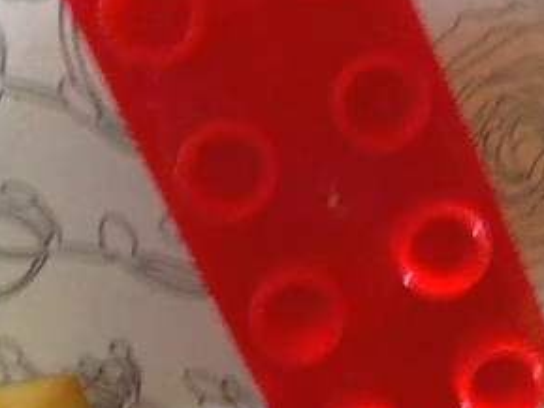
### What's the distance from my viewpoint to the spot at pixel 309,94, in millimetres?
roughly 70 mm

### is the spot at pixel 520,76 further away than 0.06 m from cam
yep

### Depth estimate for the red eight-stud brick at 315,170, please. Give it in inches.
roughly 2.8 in

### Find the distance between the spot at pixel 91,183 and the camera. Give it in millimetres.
roughly 94 mm

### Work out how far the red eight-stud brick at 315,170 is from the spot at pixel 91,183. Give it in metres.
roughly 0.035 m

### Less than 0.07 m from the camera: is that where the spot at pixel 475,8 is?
nope

